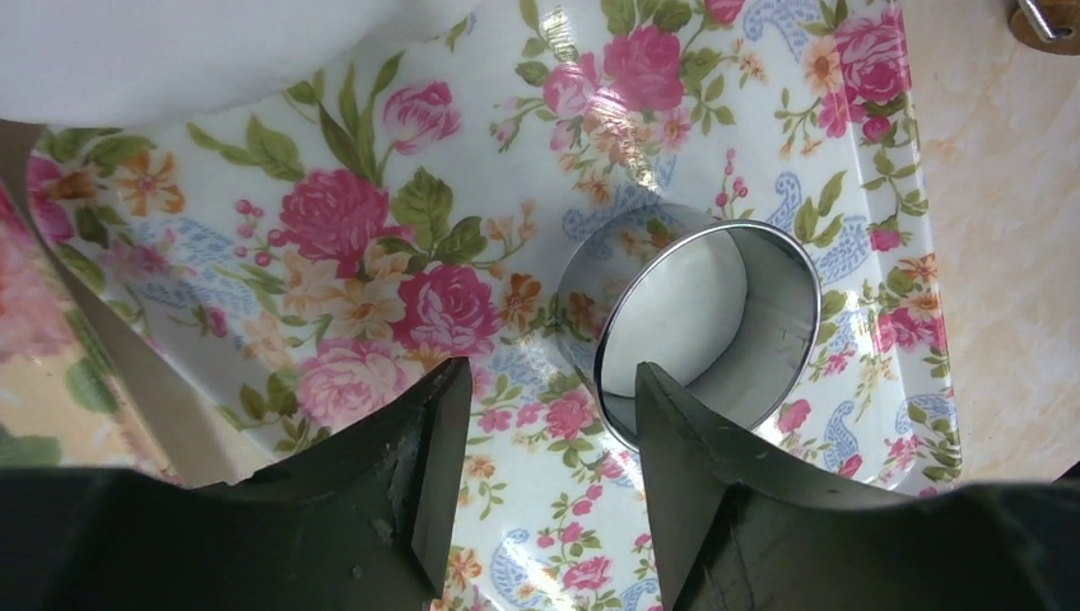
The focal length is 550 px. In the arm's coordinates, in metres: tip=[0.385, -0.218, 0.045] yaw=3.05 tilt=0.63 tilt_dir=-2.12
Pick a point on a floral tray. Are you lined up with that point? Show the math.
Floral tray: pixel (324, 236)
Where the gripper would land if it went straight down: (525, 345)
Offset right in the picture ≈ -0.054 m
Offset up in the picture ≈ 0.037 m
Picture right, in the arm's axes = (cos(yaw), sin(yaw)) = (cos(3.05), sin(3.05)) = (-0.996, 0.091)
Picture up, in the arm's axes = (-sin(yaw), cos(yaw)) = (-0.091, -0.996)
Move = offset right × picture right + offset up × picture up = -0.054 × (-0.996, 0.091) + 0.037 × (-0.091, -0.996) = (0.050, -0.042) m
Goal = tip + move = (0.385, -0.218) + (0.050, -0.042) = (0.435, -0.260) m
Distance to move = √(0.050² + (-0.042)²) = 0.065 m
Lined up (within 0.02 m)? 0.065 ≥ 0.02, so no
